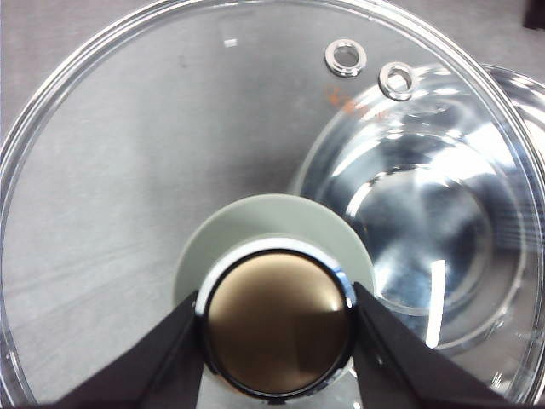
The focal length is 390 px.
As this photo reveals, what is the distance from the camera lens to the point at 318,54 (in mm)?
423

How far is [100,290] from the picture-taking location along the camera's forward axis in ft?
1.27

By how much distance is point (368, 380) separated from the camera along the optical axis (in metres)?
0.09

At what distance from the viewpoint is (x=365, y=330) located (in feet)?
0.32

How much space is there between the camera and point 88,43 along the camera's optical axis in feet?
0.48

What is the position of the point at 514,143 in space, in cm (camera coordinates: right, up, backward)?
(9.7, 2.5, -16.3)

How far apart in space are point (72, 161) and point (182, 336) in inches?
14.77

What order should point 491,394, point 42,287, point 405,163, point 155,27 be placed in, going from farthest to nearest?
point 42,287, point 405,163, point 155,27, point 491,394

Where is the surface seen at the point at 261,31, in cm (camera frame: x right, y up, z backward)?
(-2.5, 18.9, -42.6)

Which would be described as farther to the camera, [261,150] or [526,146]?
[261,150]

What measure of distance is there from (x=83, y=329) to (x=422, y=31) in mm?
389

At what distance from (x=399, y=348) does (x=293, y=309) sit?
0.094ft

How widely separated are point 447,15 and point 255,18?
21.3 centimetres

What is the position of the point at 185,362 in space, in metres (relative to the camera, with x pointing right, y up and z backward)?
(-0.023, -0.036, -0.089)

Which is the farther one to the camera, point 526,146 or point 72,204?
point 72,204

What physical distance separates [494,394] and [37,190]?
1.445ft

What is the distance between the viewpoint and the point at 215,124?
1.349 ft

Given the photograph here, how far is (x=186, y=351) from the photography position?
92mm

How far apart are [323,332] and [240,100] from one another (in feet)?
1.15

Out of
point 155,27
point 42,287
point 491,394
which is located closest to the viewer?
point 491,394

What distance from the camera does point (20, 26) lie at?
1.392 ft

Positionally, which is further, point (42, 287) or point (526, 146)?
point (42, 287)

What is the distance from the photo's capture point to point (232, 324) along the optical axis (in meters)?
0.10
